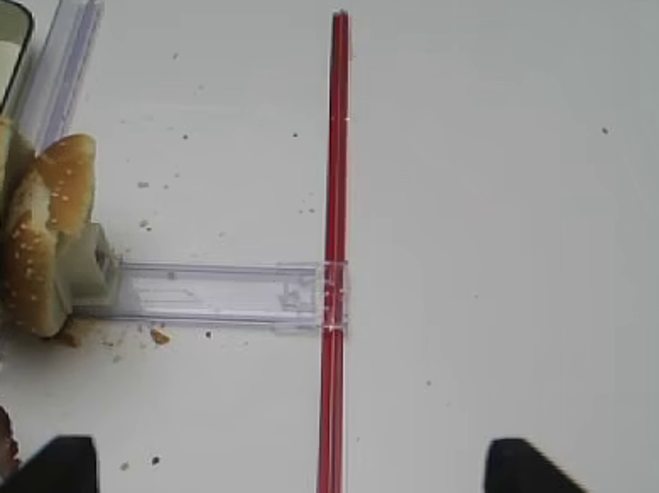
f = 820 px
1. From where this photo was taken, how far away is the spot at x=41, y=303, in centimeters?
34.1cm
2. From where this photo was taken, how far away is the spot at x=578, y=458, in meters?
0.361m
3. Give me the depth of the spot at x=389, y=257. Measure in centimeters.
42.6cm
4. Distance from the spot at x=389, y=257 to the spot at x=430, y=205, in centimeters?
4.3cm
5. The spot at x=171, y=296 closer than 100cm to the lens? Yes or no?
Yes
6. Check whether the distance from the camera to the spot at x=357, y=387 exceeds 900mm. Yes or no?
No
